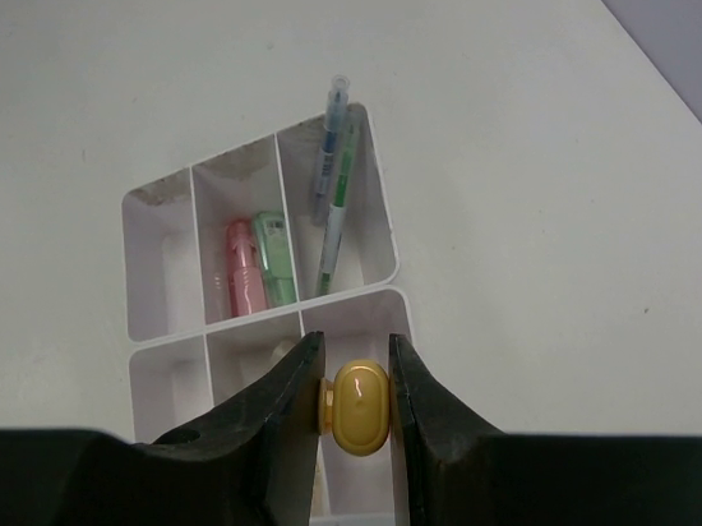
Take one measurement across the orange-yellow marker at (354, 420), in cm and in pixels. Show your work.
True size ~ 2.2 cm
Opposite edges: (354, 360), (354, 455)
Size in pixels = 455 - 360 = 95 px
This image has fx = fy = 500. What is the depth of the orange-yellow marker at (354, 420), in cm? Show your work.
Depth = focal length * true size / size in pixels = 500 * 2.2 / 95 = 11.6 cm
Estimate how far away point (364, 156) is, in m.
0.254
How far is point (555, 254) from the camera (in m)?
0.379
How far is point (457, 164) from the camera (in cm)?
39.3
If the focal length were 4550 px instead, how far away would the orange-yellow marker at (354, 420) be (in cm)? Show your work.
Depth = focal length * true size / size in pixels = 4550 * 2.2 / 95 = 105.4 cm
